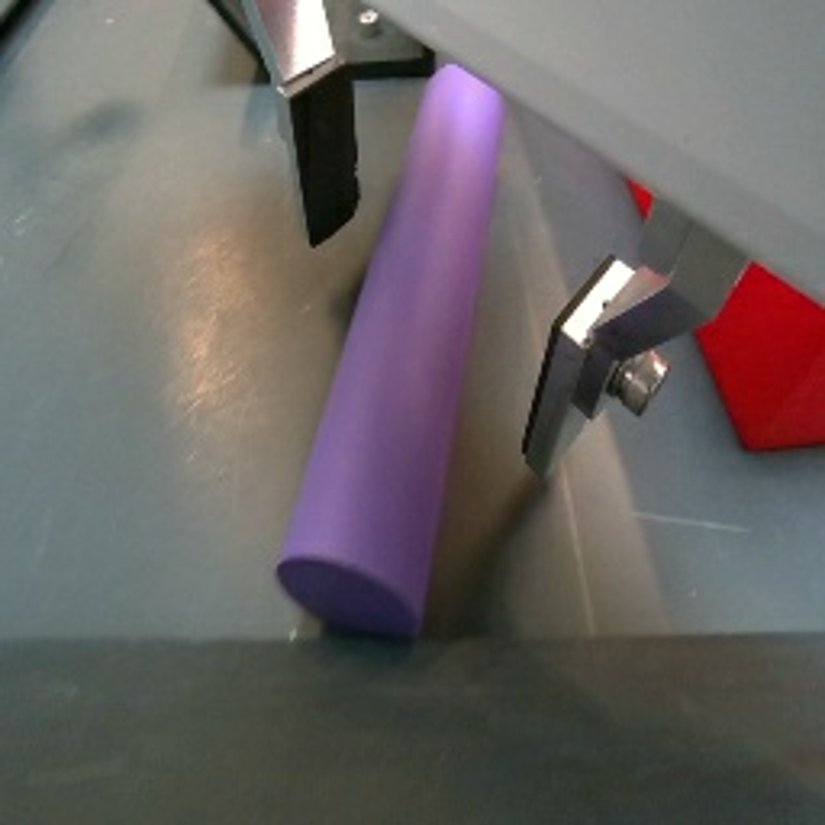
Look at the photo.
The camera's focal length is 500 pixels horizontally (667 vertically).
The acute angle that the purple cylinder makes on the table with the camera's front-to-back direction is 15°.
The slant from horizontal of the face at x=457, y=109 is 7°.
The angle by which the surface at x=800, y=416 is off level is 89°.
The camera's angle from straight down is 37°.
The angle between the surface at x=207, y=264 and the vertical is 90°.
